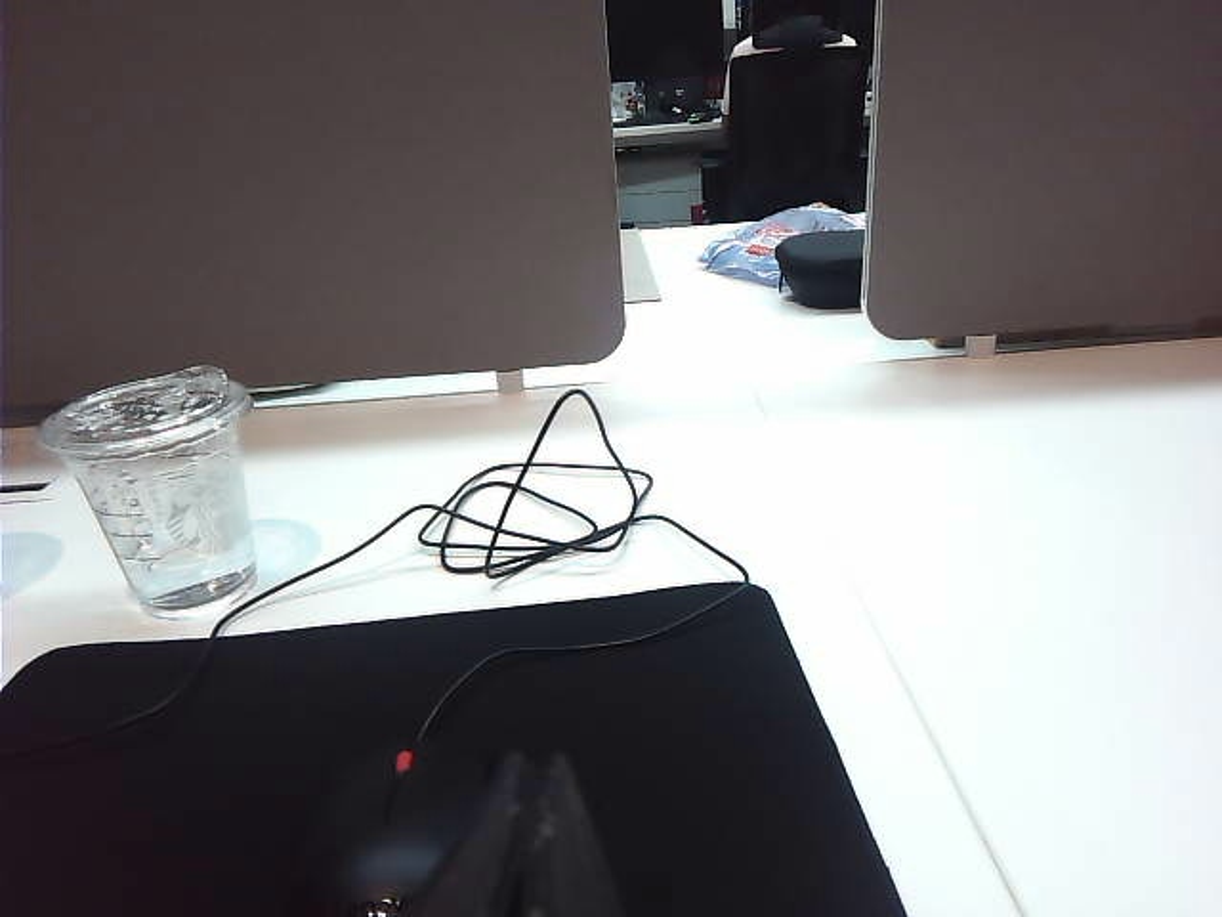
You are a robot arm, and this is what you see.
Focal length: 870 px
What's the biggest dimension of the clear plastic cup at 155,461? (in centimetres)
12.2 cm
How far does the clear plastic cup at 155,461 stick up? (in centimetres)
10.9 cm
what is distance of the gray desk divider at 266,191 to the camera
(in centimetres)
65.5 cm
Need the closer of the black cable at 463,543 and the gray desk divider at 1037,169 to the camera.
the black cable
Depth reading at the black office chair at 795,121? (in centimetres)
288.3 cm
